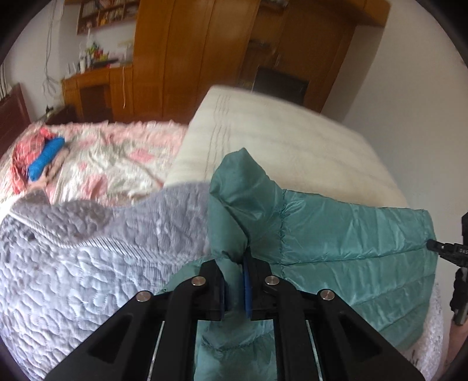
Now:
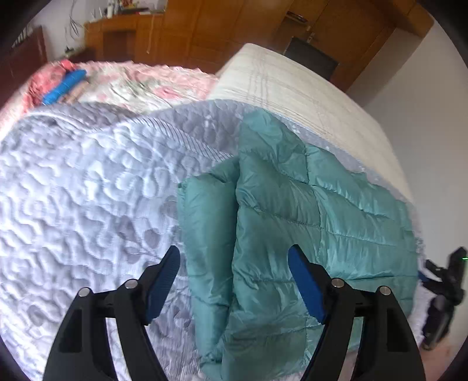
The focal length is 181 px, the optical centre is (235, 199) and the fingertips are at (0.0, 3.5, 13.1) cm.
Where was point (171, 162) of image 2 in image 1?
[133, 277]
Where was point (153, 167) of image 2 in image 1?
[120, 284]
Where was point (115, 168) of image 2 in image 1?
[88, 292]
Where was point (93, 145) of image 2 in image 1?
[66, 274]
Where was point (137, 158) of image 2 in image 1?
[103, 280]
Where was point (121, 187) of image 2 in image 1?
[98, 305]
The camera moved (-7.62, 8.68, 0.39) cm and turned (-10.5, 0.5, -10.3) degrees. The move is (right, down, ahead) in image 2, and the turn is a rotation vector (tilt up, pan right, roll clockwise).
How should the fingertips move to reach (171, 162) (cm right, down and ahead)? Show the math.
Same point in image 1: (133, 277)
Lens distortion: too large to triangulate
Depth ≈ 20.9 cm
Right of the camera ≈ -7.9 cm
Down from the camera ≈ -4.6 cm
Offset = (right, down, depth) − fingertips = (-7.9, -4.6, 20.9) − (0.0, 3.5, 13.1) = (-7.9, -8.1, 7.8) cm
Between the fingers? no
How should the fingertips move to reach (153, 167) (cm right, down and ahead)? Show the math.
Same point in image 1: (120, 284)
Lens distortion: too large to triangulate
Depth ≈ 19.3 cm
Right of the camera ≈ -9.5 cm
Down from the camera ≈ -3.7 cm
Offset = (right, down, depth) − fingertips = (-9.5, -3.7, 19.3) − (0.0, 3.5, 13.1) = (-9.5, -7.2, 6.2) cm
Between the fingers? no
